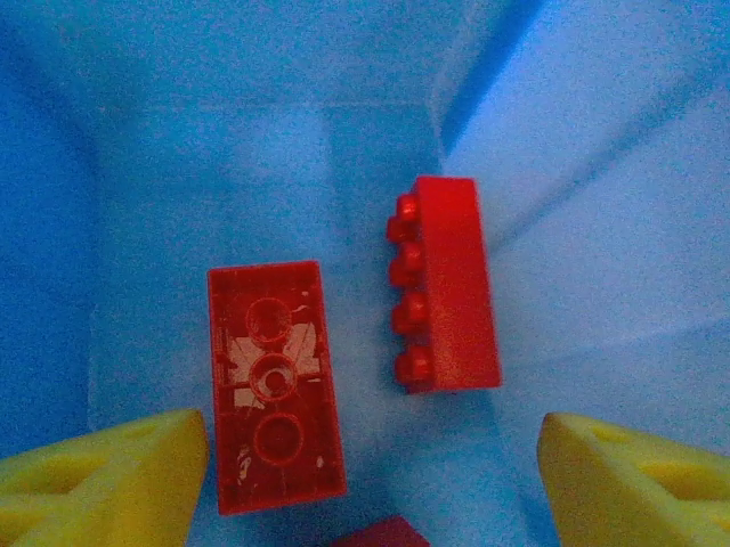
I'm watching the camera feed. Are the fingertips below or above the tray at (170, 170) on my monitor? Below.
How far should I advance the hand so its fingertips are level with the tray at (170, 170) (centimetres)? 8.5 centimeters.
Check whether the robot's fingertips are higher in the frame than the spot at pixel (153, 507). Yep.
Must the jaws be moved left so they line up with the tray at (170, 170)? Yep.
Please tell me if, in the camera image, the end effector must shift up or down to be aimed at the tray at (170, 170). Up.
